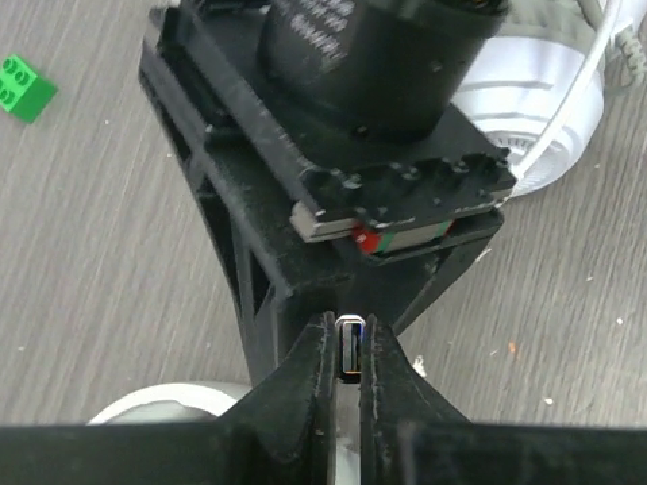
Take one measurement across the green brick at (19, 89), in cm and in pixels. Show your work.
Actual size: about 3.2 cm
Edges: (4, 109), (34, 71)
Size in the image = sqrt((34 - 4)^2 + (109 - 71)^2) = 48 px
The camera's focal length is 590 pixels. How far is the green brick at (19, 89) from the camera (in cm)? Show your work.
Distance = focal length * actual size / size in the image = 590 * 3.2 / 48 = 39.3 cm
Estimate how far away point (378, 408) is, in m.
0.09
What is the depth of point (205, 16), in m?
0.16
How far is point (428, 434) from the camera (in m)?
0.03
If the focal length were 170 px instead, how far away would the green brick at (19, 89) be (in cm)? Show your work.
Distance = focal length * actual size / size in the image = 170 * 3.2 / 48 = 11.3 cm
